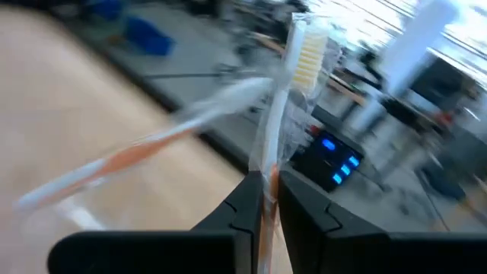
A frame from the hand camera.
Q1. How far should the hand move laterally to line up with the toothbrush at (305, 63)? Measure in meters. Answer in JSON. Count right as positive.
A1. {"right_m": 0.020}

